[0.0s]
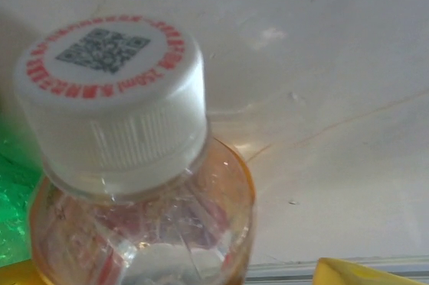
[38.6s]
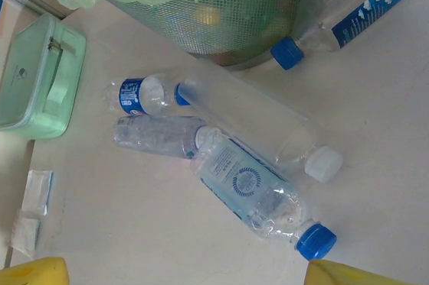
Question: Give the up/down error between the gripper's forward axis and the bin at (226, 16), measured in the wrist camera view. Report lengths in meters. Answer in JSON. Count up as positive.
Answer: {"up_m": 0.071}

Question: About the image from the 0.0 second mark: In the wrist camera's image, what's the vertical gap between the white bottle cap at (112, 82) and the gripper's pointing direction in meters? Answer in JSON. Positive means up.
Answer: {"up_m": 0.064}

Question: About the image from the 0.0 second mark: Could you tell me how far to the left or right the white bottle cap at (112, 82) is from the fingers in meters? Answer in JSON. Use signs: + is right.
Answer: {"right_m": -0.010}

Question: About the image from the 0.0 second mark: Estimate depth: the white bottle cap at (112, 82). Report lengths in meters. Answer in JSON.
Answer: {"result_m": 0.040}

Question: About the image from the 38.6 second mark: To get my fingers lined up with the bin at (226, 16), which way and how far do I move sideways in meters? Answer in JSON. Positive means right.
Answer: {"right_m": 0.039}

